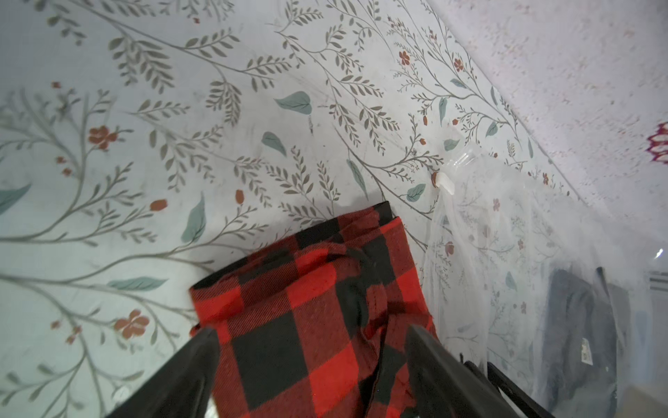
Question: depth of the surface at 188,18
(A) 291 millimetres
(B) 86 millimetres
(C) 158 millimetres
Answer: (C)

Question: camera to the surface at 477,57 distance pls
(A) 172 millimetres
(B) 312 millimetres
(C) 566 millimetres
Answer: (B)

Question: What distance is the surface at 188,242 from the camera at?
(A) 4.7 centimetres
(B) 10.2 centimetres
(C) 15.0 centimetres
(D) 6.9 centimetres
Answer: (C)

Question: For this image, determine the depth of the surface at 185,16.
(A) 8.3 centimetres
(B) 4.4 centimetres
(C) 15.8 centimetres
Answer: (C)

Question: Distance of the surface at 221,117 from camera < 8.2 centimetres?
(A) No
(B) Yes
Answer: (A)

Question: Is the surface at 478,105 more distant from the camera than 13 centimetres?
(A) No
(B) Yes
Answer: (B)

